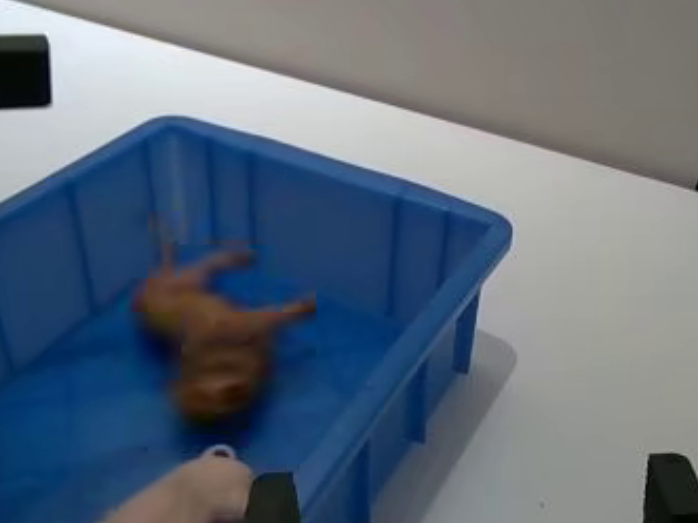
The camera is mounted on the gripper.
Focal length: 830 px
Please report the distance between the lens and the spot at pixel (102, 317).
~38.3 centimeters
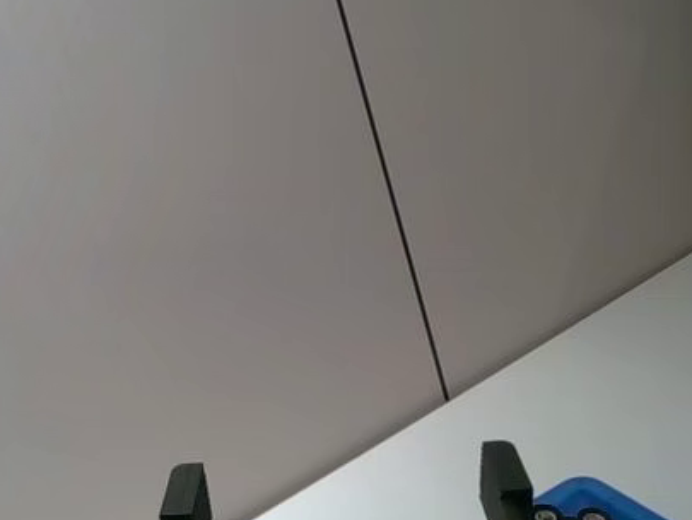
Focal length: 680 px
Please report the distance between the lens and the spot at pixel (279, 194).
~51.1 centimeters
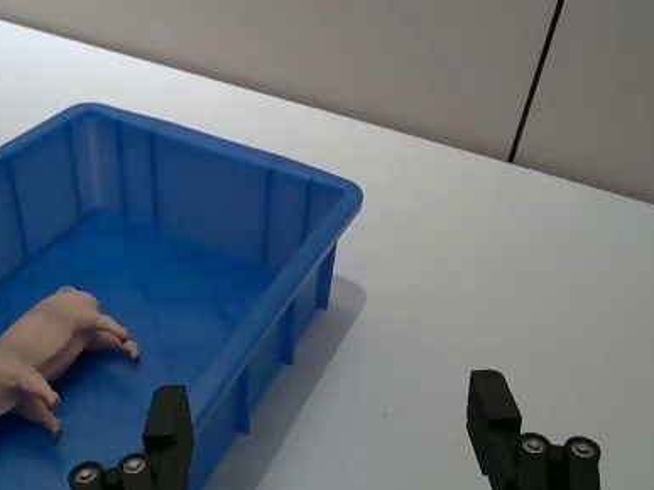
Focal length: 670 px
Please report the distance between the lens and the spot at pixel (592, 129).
~50.7 centimeters
